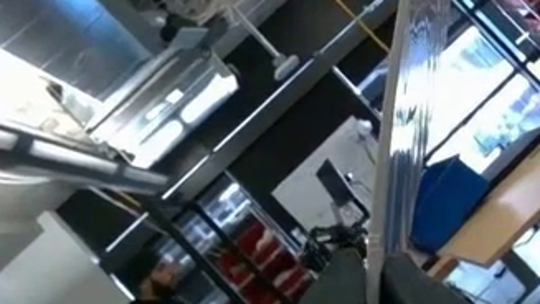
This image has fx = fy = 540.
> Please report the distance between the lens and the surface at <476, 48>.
About 4.83 m.
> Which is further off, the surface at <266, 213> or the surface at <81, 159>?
The surface at <266, 213>.
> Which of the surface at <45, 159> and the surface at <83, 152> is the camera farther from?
The surface at <83, 152>.
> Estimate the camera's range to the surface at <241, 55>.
About 4.98 m.
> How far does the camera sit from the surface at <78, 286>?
About 4.87 m.
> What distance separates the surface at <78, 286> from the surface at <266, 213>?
About 1.80 m.
